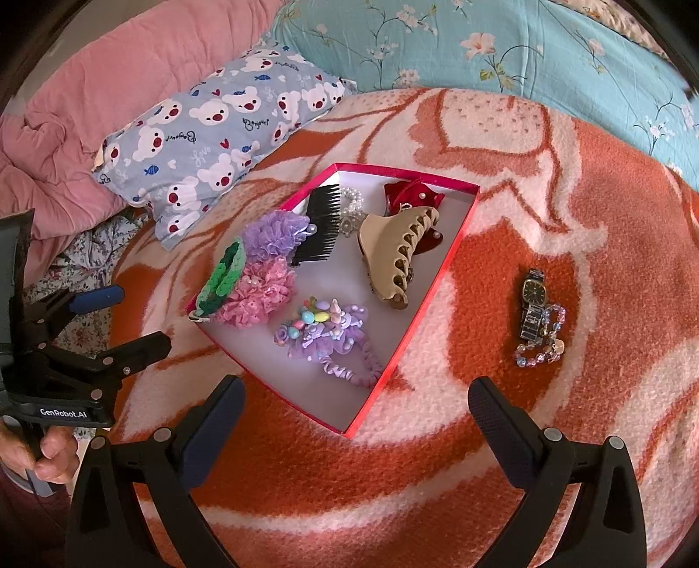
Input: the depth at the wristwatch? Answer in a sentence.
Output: The wristwatch sits 21.0 cm from the camera.
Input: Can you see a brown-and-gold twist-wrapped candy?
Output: no
